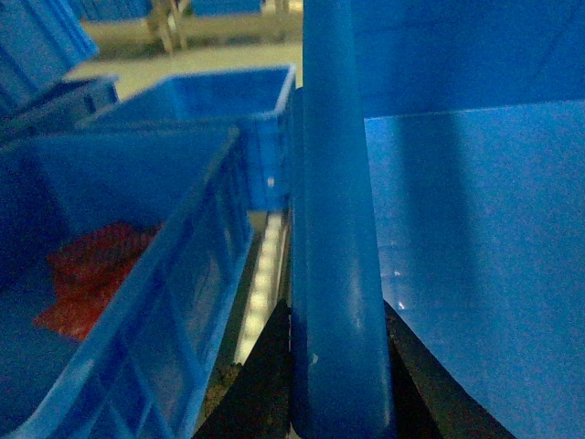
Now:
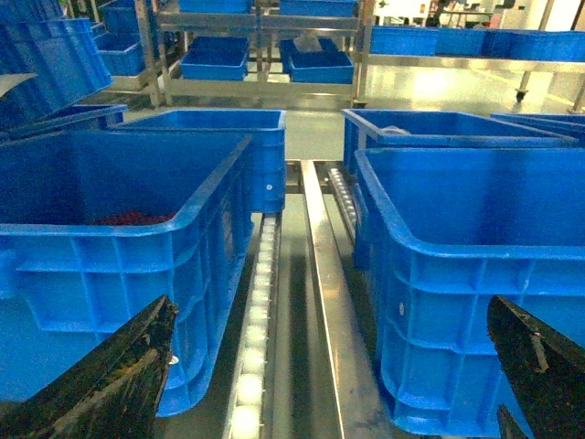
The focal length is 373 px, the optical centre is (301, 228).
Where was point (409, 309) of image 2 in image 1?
out of view
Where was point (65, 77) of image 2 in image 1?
[32, 58]
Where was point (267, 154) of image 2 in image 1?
[264, 144]
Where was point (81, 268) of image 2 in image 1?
out of view
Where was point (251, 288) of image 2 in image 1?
[243, 334]
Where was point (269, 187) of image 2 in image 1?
[270, 182]
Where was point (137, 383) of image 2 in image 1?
on the gripper
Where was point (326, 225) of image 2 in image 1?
hidden
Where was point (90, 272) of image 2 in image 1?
out of view
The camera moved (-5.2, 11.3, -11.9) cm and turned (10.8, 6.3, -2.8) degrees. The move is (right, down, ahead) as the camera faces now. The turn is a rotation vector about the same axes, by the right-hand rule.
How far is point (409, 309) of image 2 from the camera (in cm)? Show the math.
Match in image 1: out of view, so can't triangulate
Depth: about 25.3 cm
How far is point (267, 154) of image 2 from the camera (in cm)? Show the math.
Match in image 1: (264, 144)
Lens distortion: small
Corrected for the turn = (264, 144) rotated by (-10.8, -6.3, 2.8) degrees = (226, 212)
Shift in y = 212 - 154 = 58 px
Pixels from centre = 212 - 228 = -16 px
Depth = (focal length * move down - pixels from centre * move ahead) / shift = (373 * 11.3 - (-16) * (-11.9)) / 58 = (4214.9 - 190.4) / 58 = 4024.5 / 58 = 69.4 cm
